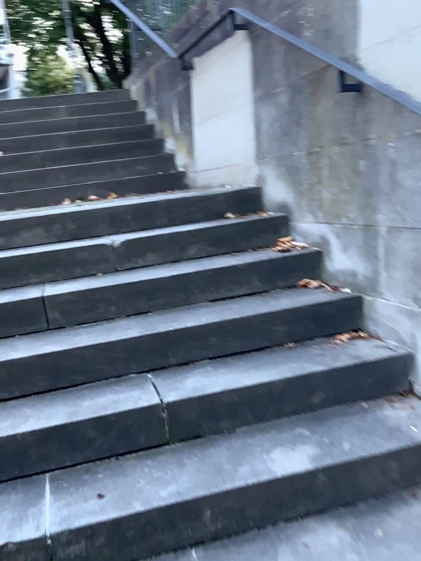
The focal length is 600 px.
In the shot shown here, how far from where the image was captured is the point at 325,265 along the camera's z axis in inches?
105

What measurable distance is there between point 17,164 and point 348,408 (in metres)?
3.56

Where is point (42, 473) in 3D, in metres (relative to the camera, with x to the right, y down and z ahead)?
(-0.52, 0.59, 1.82)

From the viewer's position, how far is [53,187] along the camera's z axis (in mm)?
4446

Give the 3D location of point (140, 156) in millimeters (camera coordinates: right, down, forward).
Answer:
(-577, -1022, 4984)

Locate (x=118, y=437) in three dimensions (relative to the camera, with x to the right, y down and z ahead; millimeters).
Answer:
(-291, 493, 1874)

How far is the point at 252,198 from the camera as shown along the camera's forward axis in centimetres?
317

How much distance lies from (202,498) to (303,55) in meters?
1.98

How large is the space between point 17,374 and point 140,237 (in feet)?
3.28

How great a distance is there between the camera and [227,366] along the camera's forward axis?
2168 millimetres

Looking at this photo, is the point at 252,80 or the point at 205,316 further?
the point at 252,80

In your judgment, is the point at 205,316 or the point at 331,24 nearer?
the point at 205,316

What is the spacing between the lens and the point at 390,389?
6.84 feet

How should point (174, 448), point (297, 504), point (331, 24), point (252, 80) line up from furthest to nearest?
point (252, 80) → point (331, 24) → point (174, 448) → point (297, 504)

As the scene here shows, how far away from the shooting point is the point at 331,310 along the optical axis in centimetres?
235

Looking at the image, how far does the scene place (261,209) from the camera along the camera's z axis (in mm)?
3120

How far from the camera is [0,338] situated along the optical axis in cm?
231

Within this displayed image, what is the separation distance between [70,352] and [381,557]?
122cm

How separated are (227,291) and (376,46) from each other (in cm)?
110

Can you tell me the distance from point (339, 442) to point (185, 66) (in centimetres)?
355

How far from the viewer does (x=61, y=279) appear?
2621 mm

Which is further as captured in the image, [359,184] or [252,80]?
[252,80]

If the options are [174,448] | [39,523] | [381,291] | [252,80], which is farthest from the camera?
[252,80]
